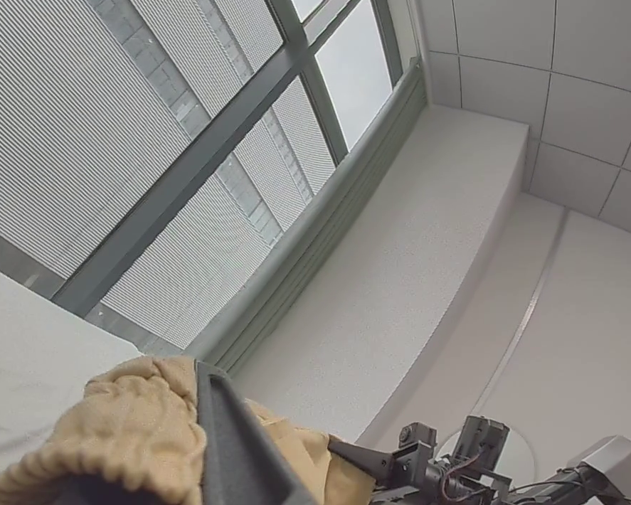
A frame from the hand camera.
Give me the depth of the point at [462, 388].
The depth is 2.47 m.
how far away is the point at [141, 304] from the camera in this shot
About 1.52 m.
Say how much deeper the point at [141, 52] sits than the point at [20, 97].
Approximately 0.28 m.
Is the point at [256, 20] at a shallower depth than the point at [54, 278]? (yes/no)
no
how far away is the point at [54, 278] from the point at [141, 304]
I get 0.42 m.
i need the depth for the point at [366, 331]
Approximately 2.13 m.
